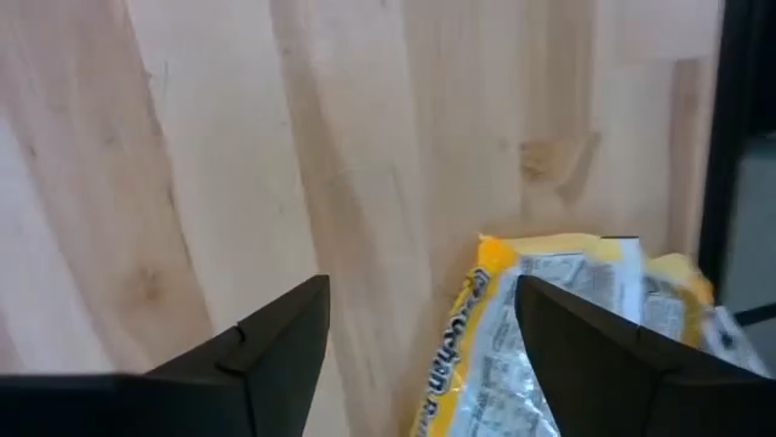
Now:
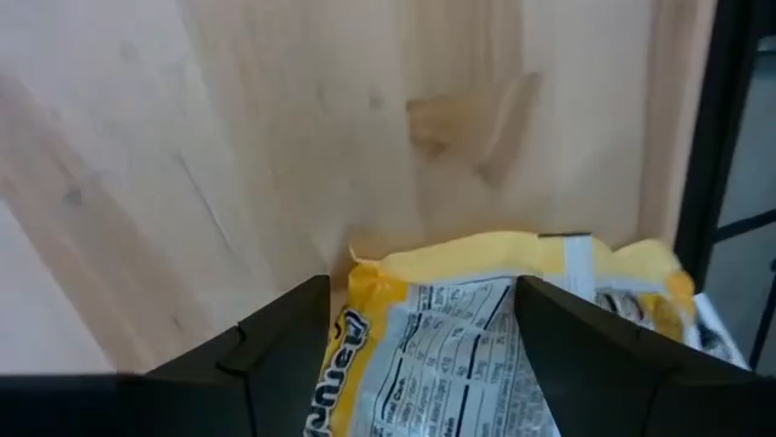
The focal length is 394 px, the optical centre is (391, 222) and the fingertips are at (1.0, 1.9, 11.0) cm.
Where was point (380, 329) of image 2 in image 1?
[493, 287]
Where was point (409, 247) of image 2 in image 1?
[514, 236]
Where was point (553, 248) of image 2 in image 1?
[611, 244]
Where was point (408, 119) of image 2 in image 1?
[520, 155]
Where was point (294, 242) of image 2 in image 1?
[445, 227]
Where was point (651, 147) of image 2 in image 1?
[675, 188]
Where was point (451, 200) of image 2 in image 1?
[541, 209]
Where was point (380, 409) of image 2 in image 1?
[491, 343]
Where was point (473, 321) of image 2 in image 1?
[560, 282]
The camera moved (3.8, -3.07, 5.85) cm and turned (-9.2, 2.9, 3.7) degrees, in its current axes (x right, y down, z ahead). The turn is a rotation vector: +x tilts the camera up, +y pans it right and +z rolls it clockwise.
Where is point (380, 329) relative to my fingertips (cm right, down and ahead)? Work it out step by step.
In image 1: (493, 287)
Lens distortion: small
Corrected for the turn = (493, 287) rotated by (9.2, -2.9, -3.7) degrees = (473, 217)
Disparity in y = 217 - 329 = -112 px
Pixels from centre = 217 - 222 = -5 px
Depth = (focal length · move down - pixels from centre · move ahead) / disparity = (394 · (-3.07) - (-5) · 5.85) / (-112) = (-1209.58 - (-29.25)) / (-112) = -1180.33 / (-112) = 10.5 cm
Right of the camera = (x - centre x) · depth / focal length = (380 - 391) · 10.5 / 394 = -0.3 cm
Down from the camera = (y - centre y) · depth / focal length = (329 - 222) · 10.5 / 394 = 2.9 cm
Offset = (right, down, depth) - fingertips = (-0.3, 2.9, 10.5) - (1.0, 1.9, 11.0) = (-1.3, 1.0, -0.5) cm
Between the fingers? yes
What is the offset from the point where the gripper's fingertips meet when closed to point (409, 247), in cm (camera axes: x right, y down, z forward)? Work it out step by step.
In image 1: (514, 236)
Lens distortion: small
Corrected for the turn = (514, 236) rotated by (9.2, -2.9, -3.7) degrees = (492, 165)
Disparity in x = 492 - 409 = 83 px
Pixels from centre = 492 - 391 = 101 px
Depth = (focal length · move right - pixels from centre · move ahead) / disparity = (394 · 3.8 - 101 · 5.85) / 83 = (1497.2 - 590.85) / 83 = 906.35 / 83 = 10.9 cm
Right of the camera = (x - centre x) · depth / focal length = (409 - 391) · 10.9 / 394 = 0.5 cm
Down from the camera = (y - centre y) · depth / focal length = (247 - 222) · 10.9 / 394 = 0.7 cm
Offset = (right, down, depth) - fingertips = (0.5, 0.7, 10.9) - (1.0, 1.9, 11.0) = (-0.5, -1.2, -0.1) cm
Between the fingers? maybe
